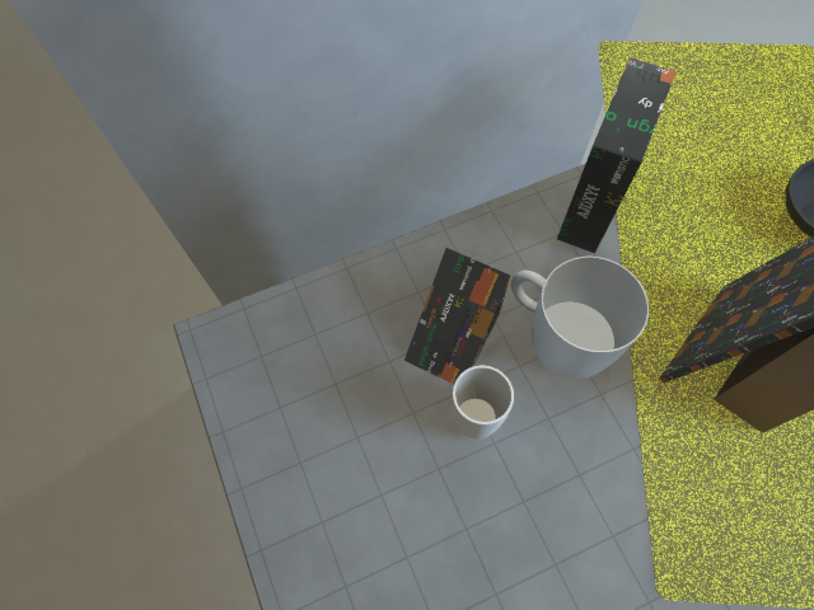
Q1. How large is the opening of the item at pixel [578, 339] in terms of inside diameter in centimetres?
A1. 9

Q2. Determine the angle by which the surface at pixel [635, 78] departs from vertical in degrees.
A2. 90

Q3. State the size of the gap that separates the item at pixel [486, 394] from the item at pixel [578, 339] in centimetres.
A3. 6

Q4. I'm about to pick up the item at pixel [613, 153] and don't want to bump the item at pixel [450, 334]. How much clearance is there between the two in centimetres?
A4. 11

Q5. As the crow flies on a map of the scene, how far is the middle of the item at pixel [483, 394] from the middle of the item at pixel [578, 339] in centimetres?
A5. 13

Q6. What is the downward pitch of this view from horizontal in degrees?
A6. 65

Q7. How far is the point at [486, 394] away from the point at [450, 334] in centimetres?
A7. 6

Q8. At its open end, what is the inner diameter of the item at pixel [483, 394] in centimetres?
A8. 5

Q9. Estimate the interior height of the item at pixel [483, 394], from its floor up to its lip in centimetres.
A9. 8

